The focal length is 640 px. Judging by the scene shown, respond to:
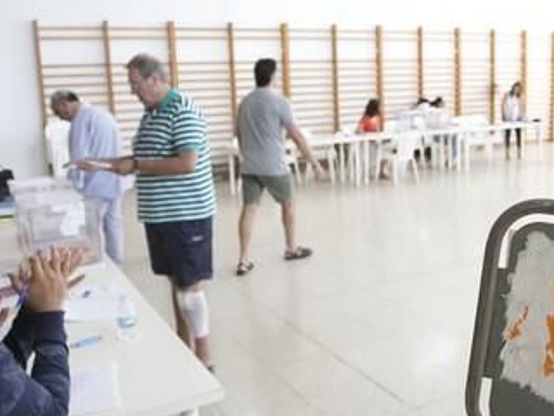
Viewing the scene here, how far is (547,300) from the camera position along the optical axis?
83 cm

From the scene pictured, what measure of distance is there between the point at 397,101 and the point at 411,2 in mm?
1545

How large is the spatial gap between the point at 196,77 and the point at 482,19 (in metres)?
5.41

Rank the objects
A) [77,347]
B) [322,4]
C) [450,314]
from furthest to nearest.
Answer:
1. [322,4]
2. [450,314]
3. [77,347]

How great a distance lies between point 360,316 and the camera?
381 cm

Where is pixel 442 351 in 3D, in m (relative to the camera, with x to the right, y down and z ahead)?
(0.85, 0.74, 3.25)

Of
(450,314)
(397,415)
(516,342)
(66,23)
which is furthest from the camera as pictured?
(66,23)

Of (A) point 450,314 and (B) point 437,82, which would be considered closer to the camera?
(A) point 450,314

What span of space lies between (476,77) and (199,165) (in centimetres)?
967

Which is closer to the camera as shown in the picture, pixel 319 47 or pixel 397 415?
pixel 397 415

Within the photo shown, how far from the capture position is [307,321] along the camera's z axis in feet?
12.4

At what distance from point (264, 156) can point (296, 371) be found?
1953mm

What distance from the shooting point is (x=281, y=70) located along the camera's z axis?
30.9 ft

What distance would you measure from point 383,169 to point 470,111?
3.19 m

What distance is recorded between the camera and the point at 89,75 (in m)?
8.16

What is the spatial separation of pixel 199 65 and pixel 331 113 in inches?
88.2

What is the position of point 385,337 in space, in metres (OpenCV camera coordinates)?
(0.60, 0.71, 3.48)

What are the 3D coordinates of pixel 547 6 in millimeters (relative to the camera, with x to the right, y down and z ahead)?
(5055, -3740, 12043)

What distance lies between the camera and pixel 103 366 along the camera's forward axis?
1.68 meters

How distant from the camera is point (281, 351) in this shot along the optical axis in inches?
132

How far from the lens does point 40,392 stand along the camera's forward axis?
1268 millimetres

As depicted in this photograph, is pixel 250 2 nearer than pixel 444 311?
No

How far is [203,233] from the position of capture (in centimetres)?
290
